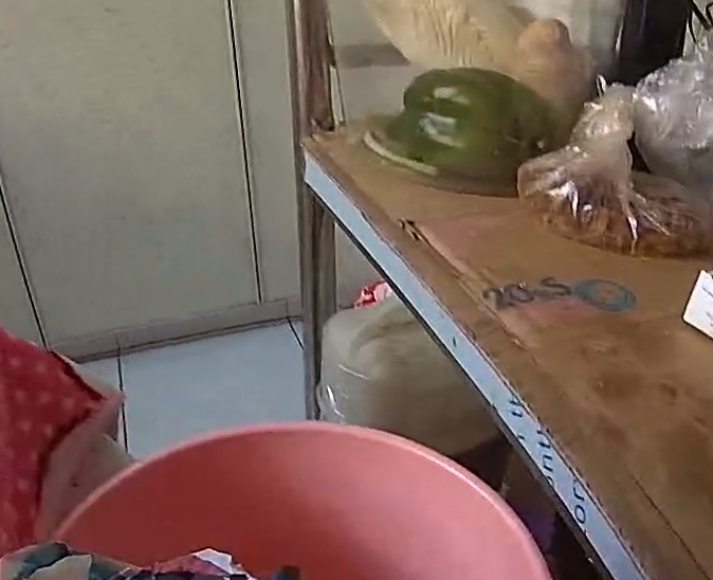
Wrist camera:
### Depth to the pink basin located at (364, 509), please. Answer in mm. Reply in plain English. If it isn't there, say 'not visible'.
The pink basin located at (364, 509) appears at a camera distance of 322 mm.

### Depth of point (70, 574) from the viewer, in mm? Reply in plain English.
From the viewpoint of this photo, point (70, 574) is 119 mm away.

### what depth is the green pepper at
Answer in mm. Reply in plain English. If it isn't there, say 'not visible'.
The green pepper sits 415 mm from the camera.

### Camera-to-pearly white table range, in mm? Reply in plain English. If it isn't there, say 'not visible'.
not visible

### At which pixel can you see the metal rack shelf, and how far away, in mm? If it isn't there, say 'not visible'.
(681, 446), 213 mm

